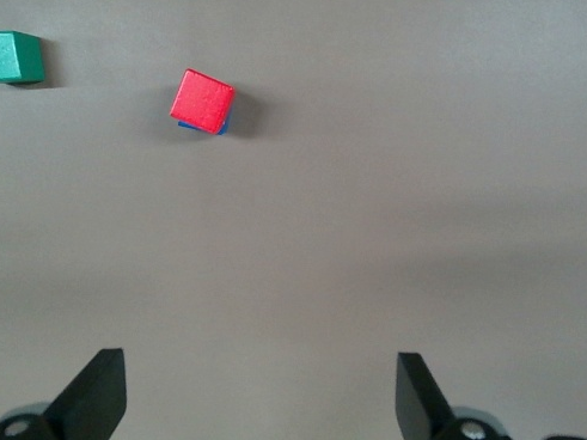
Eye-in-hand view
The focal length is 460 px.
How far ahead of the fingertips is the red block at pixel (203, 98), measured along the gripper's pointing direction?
31.3cm
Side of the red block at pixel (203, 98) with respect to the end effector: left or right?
left
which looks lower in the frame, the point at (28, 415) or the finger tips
the point at (28, 415)
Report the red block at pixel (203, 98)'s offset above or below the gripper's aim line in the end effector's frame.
12.1cm up
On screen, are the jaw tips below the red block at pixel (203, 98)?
yes
